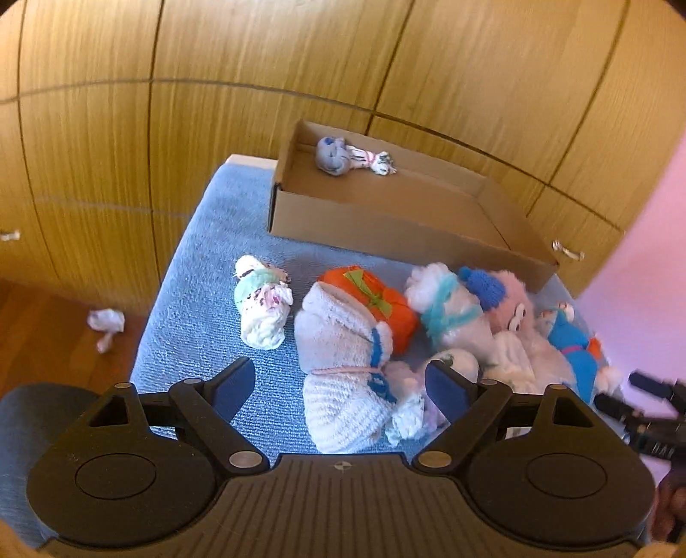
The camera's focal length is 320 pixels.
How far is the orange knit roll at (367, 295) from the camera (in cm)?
22.3
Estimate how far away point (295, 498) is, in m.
0.050
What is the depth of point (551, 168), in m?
0.471
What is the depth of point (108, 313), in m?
0.665
